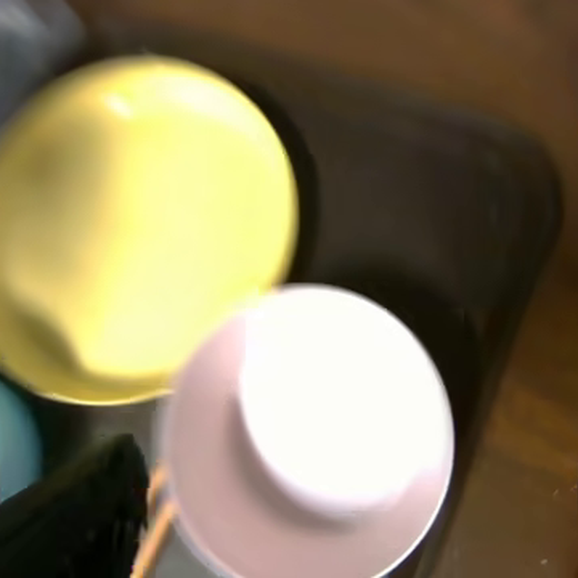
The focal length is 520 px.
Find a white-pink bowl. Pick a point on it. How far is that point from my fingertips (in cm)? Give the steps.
Where the fingertips would meet: pixel (355, 478), depth ≈ 9.5 cm
White-pink bowl: pixel (312, 426), depth ≈ 25.2 cm
Forward = object depth - fingertip depth = 25.2 - 9.5 = 15.7 cm
Right of the fingertips ≈ -2.1 cm
Down from the fingertips ≈ 3.3 cm
Straight-line distance = √(forward² + right² + down²) = √(15.7² + (-2.1)² + 3.3²) = 16.2 cm
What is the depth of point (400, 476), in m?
0.233
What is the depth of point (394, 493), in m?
0.232
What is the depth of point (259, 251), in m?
0.275
